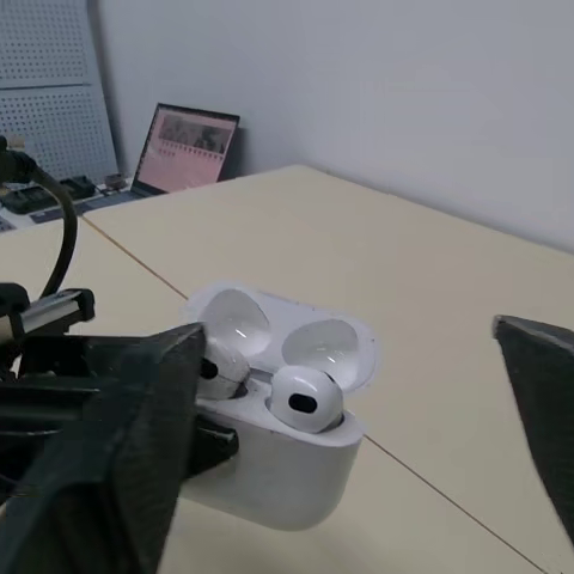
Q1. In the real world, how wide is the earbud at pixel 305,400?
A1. 1.6 cm

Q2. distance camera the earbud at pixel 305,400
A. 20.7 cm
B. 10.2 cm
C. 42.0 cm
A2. B. 10.2 cm

